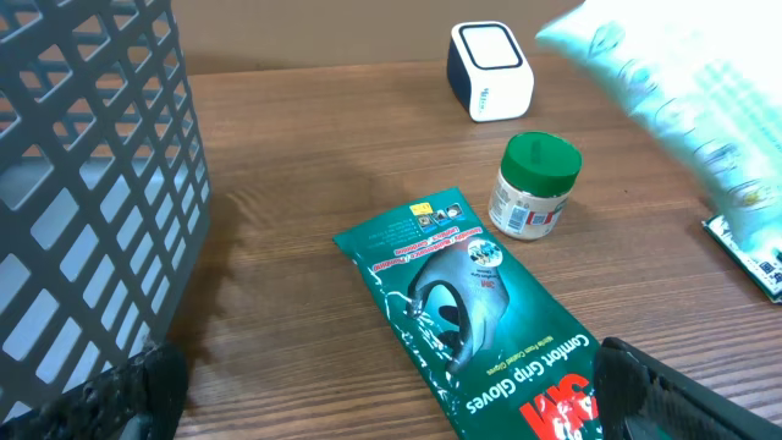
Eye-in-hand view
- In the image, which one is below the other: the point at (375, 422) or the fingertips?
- the point at (375, 422)
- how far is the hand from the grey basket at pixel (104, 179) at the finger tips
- around 179 millimeters
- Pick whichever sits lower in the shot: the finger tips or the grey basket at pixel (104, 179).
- the finger tips
